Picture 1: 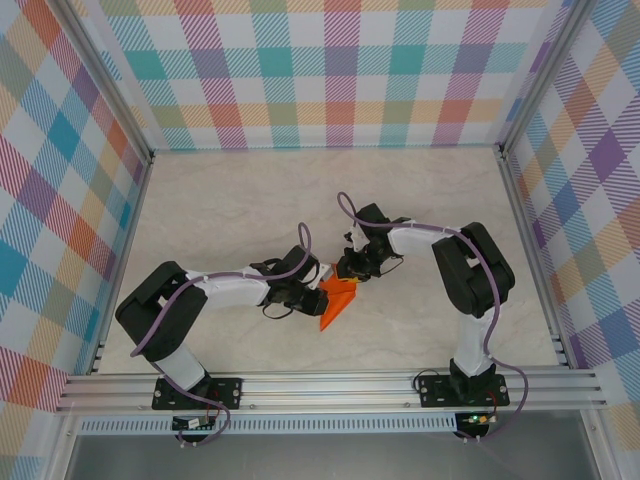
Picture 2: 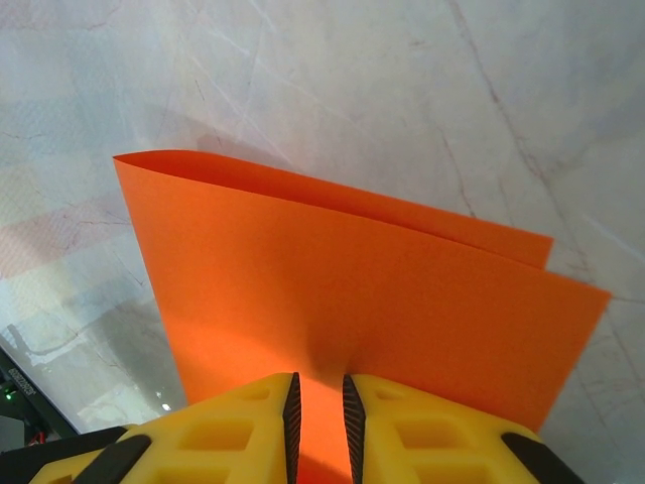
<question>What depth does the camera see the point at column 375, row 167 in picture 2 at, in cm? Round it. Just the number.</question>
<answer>7</answer>
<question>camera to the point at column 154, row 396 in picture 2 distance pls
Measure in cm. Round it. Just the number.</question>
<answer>18</answer>
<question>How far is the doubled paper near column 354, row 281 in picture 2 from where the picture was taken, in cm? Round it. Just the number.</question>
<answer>8</answer>
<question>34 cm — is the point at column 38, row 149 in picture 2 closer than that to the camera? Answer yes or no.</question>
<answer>yes</answer>
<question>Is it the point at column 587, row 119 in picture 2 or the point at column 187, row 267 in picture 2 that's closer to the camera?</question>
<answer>point at column 587, row 119 in picture 2</answer>
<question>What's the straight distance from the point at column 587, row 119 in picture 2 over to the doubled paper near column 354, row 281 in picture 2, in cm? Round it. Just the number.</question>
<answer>4</answer>
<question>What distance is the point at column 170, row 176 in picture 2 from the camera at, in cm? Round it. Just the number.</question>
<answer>9</answer>
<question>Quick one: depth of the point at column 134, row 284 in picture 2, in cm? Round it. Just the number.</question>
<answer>14</answer>
